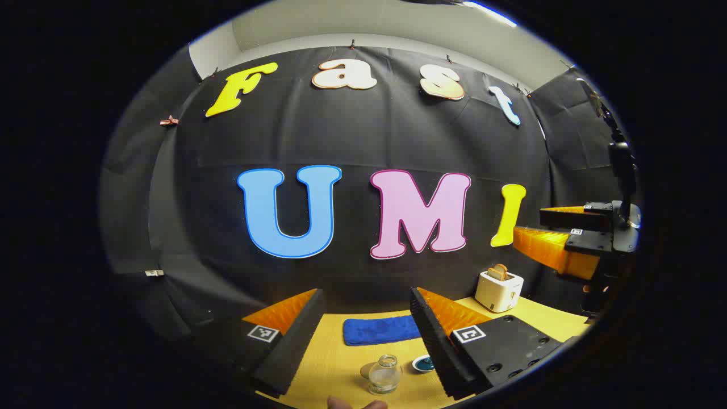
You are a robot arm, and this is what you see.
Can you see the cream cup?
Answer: no
Give me the range from the camera to the folded blue cloth. [cm]
Answer: roughly 53.8 cm
distance from camera to the white toaster? [cm]
Answer: roughly 49.5 cm
